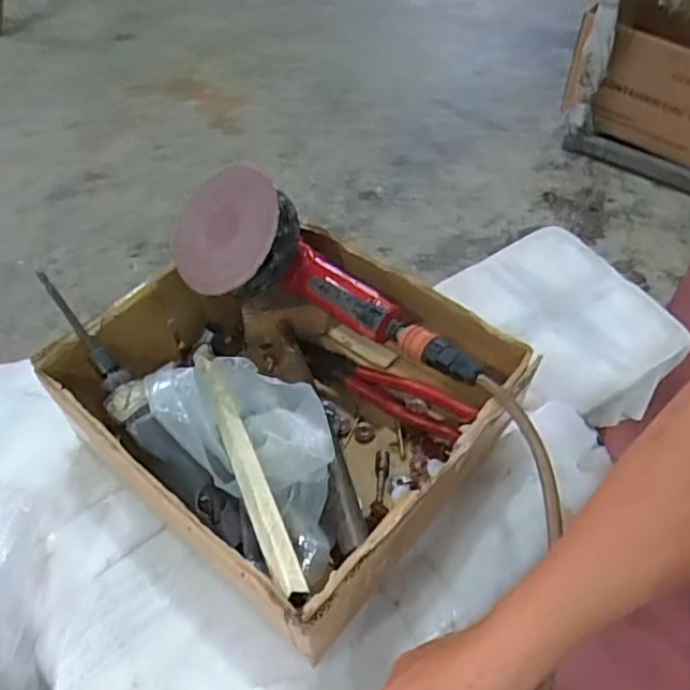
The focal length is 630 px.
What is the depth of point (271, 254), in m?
0.507
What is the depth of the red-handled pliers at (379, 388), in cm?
61.2
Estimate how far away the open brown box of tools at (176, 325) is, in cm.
55.1
